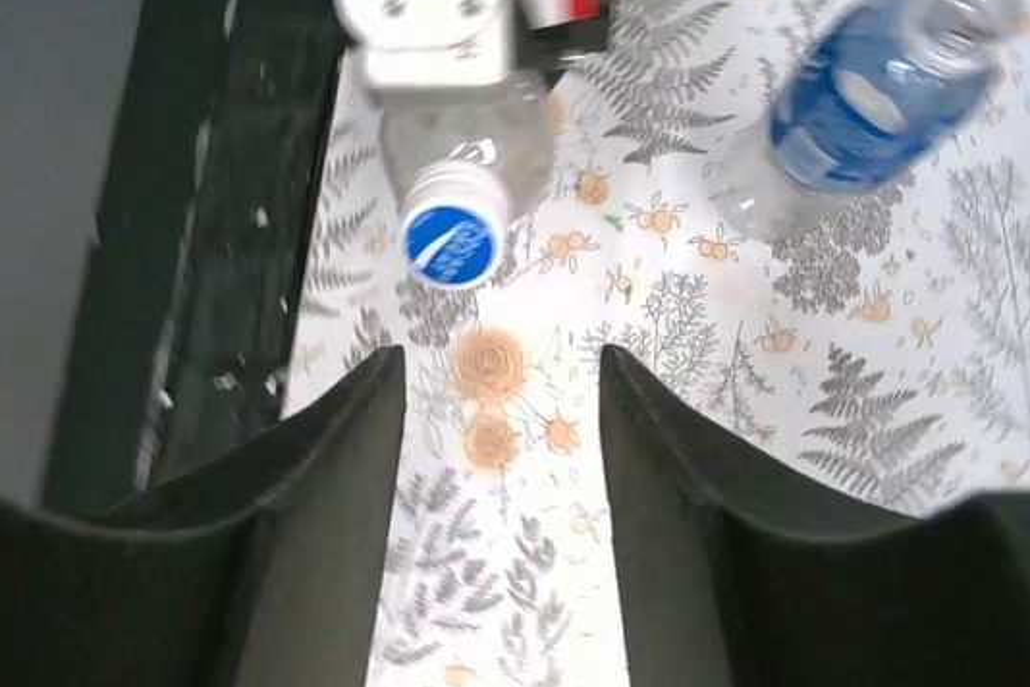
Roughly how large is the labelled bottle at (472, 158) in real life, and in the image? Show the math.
True size: about 5.1 cm
Edges: (458, 90), (496, 268)
Size in the image = sqrt((496 - 458)^2 + (268 - 90)^2) = 182 px
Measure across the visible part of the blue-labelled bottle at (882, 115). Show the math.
True size: about 6.0 cm
Edges: (813, 46), (923, 155)
Size in the image = sqrt((923 - 813)^2 + (155 - 46)^2) = 155 px
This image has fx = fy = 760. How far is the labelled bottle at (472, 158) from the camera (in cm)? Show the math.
Depth = focal length * true size / size in the image = 760 * 5.1 / 182 = 21.3 cm
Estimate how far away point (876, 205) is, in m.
0.436
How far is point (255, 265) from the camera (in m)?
0.430
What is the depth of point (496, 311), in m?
0.424
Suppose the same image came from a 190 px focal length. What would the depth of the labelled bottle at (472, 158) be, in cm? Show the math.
Depth = focal length * true size / size in the image = 190 * 5.1 / 182 = 5.3 cm
